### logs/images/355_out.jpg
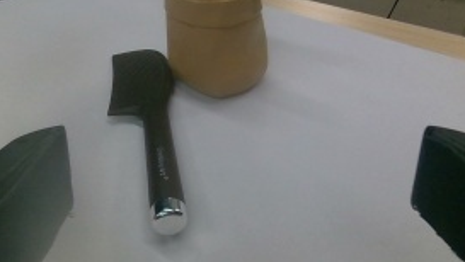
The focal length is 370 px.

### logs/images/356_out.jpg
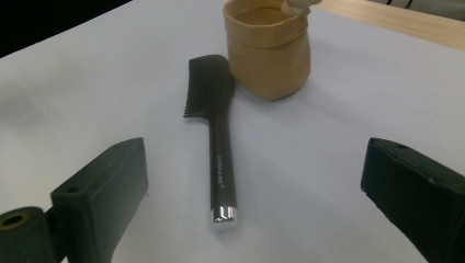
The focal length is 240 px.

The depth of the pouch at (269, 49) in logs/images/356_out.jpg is 199 mm.
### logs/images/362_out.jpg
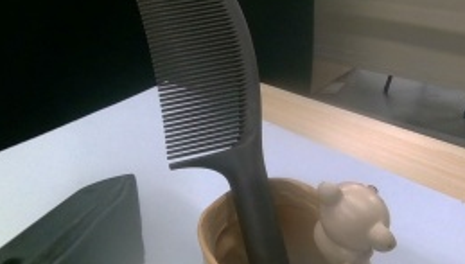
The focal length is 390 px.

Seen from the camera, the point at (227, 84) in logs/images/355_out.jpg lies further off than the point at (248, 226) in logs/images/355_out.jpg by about 82 mm.
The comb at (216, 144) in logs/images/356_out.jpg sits 199 mm from the camera.
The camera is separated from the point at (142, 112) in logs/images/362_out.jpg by 477 mm.
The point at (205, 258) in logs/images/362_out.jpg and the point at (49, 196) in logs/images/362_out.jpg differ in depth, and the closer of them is the point at (205, 258) in logs/images/362_out.jpg.
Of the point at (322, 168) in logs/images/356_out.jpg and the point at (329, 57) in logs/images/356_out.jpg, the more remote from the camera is the point at (329, 57) in logs/images/356_out.jpg.
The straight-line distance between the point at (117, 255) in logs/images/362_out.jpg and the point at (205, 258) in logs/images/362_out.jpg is 86 mm.
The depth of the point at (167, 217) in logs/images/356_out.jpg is 182 mm.
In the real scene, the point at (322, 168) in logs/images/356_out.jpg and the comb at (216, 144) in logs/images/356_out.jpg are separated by 87 mm, point to point.
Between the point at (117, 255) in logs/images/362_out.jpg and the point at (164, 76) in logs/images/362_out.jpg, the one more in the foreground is the point at (117, 255) in logs/images/362_out.jpg.
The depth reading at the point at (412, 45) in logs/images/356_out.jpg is 264 mm.
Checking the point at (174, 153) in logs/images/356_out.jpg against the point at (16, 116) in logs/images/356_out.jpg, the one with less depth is the point at (174, 153) in logs/images/356_out.jpg.
